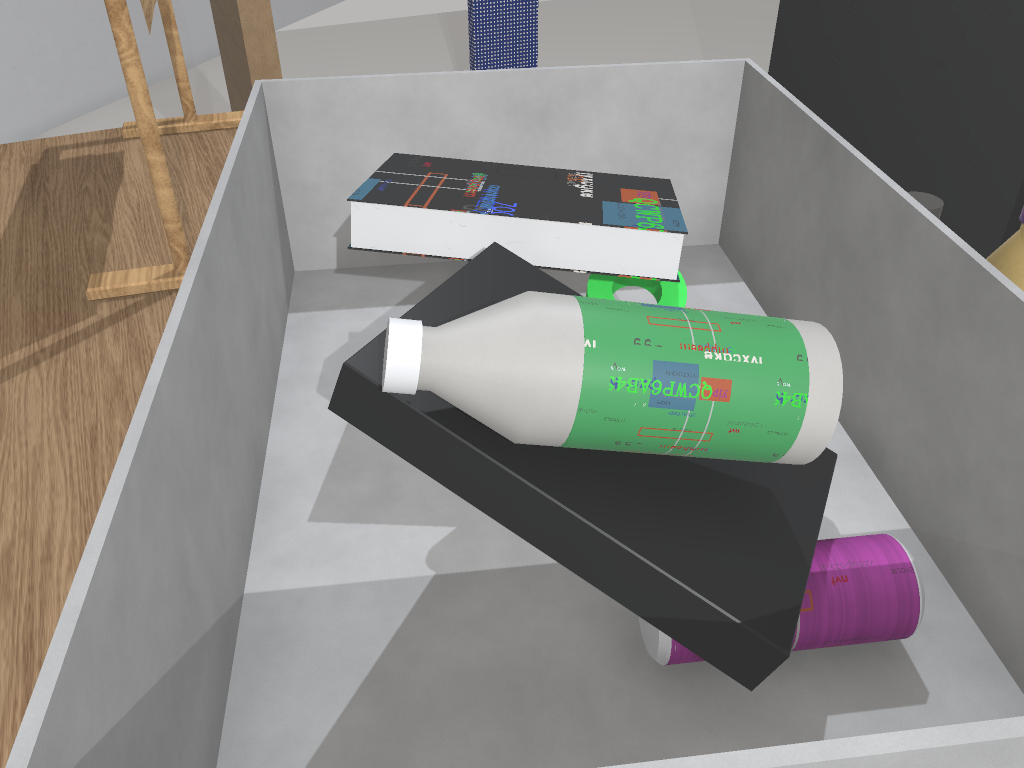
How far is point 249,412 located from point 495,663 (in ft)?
0.71

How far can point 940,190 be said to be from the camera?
207.1cm

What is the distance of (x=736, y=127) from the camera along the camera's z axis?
0.75 metres

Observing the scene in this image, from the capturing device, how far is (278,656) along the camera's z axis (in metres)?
0.45

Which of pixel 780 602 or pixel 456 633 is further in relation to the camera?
pixel 456 633

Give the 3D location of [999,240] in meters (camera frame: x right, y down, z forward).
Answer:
(1.086, -0.320, 1.957)

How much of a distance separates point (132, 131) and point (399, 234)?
2.251 ft

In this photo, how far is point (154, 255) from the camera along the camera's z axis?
2.672 feet

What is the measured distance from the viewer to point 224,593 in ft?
1.46

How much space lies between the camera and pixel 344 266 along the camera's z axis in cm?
78.5

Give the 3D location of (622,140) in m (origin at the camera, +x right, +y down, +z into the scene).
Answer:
(0.094, -0.207, 0.748)

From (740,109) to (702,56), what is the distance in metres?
3.83

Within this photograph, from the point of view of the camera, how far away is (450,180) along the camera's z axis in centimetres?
57.7

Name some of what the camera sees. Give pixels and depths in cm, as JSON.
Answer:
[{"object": "bottle", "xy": [629, 376], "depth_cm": 33.9}]

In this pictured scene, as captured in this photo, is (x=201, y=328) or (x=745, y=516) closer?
(x=745, y=516)

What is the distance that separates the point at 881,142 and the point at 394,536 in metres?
2.07

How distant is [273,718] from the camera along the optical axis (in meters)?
0.42

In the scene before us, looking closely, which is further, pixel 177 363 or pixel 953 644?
pixel 953 644
